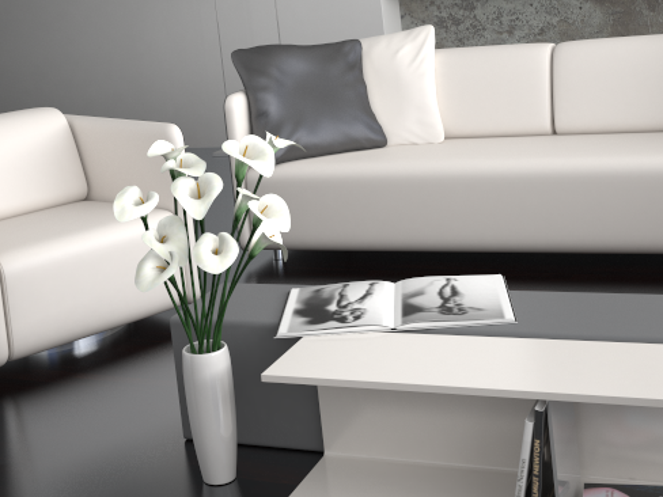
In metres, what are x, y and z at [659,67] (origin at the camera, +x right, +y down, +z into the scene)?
(1.22, -0.68, 4.51)

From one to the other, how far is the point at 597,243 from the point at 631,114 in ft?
2.16

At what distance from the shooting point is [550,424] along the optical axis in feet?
7.98

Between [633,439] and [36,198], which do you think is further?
[36,198]

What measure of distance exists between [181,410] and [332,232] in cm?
151

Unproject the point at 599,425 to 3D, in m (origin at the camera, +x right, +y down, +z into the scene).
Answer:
(0.56, 0.36, 2.67)

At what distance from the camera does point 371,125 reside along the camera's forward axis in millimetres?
4700

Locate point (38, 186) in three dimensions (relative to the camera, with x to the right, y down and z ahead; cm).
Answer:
(-104, -21, 421)

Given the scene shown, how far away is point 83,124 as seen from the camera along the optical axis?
4.30m

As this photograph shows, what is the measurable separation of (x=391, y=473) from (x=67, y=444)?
880 millimetres

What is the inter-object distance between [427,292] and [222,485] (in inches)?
26.0

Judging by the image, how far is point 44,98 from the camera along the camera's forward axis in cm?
788

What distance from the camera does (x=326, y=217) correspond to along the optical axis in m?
4.48

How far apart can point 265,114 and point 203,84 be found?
2.89 m

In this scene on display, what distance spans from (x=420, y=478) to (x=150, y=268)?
0.76 metres

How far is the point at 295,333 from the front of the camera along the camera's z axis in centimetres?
282

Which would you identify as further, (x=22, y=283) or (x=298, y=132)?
(x=298, y=132)

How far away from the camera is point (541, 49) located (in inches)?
186

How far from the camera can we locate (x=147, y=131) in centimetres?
399

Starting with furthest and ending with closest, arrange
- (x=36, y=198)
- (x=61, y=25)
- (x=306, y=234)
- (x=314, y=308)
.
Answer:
1. (x=61, y=25)
2. (x=306, y=234)
3. (x=36, y=198)
4. (x=314, y=308)

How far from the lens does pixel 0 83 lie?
800cm

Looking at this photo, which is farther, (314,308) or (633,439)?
(314,308)

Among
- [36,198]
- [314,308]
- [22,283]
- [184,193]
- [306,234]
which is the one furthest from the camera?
[306,234]
